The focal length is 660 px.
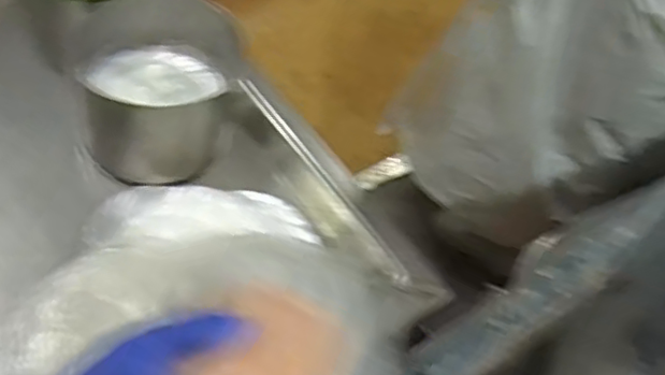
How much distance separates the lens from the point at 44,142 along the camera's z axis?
1.859ft

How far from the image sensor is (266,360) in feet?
1.136

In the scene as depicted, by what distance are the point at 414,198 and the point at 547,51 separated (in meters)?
0.465

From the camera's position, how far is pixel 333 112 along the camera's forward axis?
1.705m

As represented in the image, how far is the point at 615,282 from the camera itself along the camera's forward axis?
2.159ft

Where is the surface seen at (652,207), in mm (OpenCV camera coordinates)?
(240, 13, 584)

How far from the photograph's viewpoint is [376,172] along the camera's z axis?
4.316 ft

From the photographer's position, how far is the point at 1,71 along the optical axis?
1.977ft

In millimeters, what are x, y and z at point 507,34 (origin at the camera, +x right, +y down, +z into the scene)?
(211, -194, 889)

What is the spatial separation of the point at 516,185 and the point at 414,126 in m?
0.170

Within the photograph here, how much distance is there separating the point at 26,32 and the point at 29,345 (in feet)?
1.068

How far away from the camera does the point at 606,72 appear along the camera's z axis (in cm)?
84.7

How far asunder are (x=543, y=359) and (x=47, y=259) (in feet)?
1.521

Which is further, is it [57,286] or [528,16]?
[528,16]

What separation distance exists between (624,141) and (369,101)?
3.090 feet

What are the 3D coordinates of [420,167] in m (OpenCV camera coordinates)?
(0.132, -0.035, 1.125)

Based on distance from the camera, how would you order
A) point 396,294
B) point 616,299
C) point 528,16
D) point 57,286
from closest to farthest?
point 57,286, point 396,294, point 616,299, point 528,16

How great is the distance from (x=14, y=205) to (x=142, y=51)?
0.624 feet

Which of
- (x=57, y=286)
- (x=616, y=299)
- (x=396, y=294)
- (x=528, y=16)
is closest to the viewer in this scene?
(x=57, y=286)

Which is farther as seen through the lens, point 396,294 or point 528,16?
point 528,16

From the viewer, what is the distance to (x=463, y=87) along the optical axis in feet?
3.213

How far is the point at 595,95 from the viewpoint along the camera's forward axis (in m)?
0.879
